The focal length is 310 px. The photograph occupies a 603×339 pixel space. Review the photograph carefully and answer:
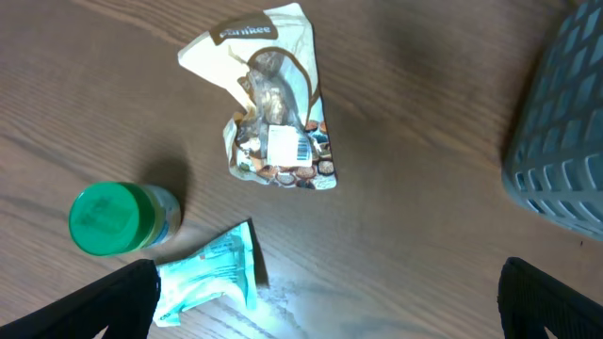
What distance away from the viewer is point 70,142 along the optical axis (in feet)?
1.20

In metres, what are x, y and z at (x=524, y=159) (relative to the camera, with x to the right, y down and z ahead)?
(0.203, -0.009, 0.279)

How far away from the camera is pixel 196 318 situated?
33.1cm

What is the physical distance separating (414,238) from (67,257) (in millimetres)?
391

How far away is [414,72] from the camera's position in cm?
34.9

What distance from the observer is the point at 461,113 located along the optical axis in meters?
0.34

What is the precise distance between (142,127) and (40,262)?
19.4 cm

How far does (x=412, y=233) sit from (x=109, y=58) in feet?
1.36

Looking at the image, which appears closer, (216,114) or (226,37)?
(226,37)

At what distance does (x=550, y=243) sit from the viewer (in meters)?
0.32

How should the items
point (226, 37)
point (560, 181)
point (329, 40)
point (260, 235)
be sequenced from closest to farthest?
point (560, 181) → point (226, 37) → point (260, 235) → point (329, 40)

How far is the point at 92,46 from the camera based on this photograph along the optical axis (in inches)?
14.89

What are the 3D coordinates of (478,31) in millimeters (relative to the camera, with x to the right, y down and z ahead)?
(202, -160, 350)

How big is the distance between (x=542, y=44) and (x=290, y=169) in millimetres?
319

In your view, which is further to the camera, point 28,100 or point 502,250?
point 28,100

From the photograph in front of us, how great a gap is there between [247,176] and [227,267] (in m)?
0.09

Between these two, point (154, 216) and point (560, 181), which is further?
point (154, 216)

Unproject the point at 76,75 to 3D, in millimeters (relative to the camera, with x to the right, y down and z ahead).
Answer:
(-281, -117, 375)

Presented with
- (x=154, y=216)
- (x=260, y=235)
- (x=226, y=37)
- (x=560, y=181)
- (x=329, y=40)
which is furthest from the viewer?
(x=329, y=40)

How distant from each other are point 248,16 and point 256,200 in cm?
22.2

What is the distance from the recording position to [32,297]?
0.34m

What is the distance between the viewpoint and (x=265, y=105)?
0.31 m

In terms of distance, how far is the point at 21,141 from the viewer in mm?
369
